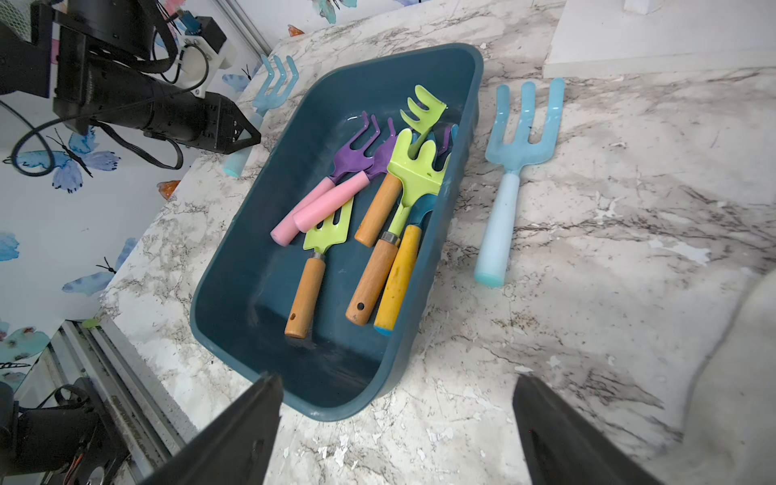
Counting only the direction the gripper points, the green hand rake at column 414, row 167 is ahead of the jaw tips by 0.22 m.
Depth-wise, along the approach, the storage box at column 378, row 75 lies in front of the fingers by 0.34 m.
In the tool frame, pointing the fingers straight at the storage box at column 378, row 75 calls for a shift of 0.02 m to the left and 0.11 m up.
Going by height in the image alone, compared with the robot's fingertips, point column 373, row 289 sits higher.
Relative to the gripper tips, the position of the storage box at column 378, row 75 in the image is higher.
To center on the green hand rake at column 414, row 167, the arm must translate right.
